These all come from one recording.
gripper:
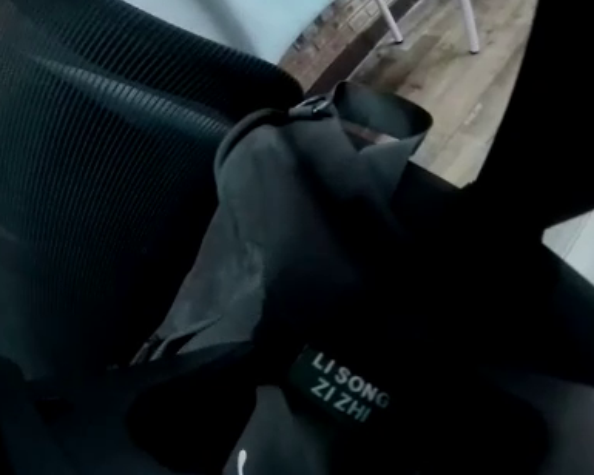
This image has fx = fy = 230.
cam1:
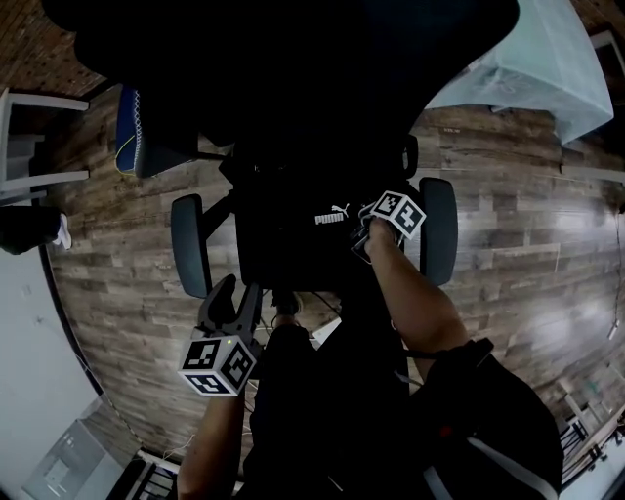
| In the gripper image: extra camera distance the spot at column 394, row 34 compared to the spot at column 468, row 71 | 193 mm. |
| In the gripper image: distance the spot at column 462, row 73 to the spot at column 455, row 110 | 164 mm. |
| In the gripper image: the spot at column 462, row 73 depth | 523 mm. |
